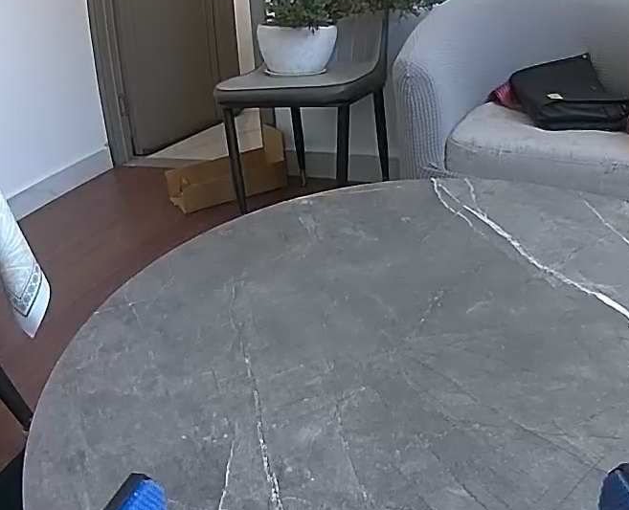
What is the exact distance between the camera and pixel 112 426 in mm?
265

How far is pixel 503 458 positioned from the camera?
0.223 m

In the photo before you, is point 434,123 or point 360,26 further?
point 360,26

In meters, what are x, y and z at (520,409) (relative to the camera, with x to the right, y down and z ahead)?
(0.093, 0.069, 0.248)

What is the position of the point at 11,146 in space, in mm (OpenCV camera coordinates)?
(-1194, -441, 2071)

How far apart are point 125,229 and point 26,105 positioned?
30.10 inches

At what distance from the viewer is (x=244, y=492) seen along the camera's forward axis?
0.223m

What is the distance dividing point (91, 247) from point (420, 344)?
5.448 feet

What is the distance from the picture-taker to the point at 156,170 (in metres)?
2.419

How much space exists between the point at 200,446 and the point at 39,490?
79 mm

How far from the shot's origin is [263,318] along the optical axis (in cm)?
34.0

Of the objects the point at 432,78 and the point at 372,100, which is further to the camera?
the point at 372,100

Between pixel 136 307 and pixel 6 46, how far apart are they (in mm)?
2090

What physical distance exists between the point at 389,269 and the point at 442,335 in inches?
3.13

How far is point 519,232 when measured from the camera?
411mm

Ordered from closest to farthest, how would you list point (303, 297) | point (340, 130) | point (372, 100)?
point (303, 297) → point (340, 130) → point (372, 100)

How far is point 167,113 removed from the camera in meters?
2.708

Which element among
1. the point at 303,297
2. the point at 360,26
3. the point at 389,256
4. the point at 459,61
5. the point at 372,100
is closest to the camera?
the point at 303,297

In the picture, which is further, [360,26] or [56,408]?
[360,26]

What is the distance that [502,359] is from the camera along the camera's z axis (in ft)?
0.928

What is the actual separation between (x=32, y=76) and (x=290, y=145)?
3.628 ft

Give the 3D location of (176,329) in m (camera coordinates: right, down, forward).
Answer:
(-0.081, 0.043, 0.337)

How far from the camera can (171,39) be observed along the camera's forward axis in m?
2.632
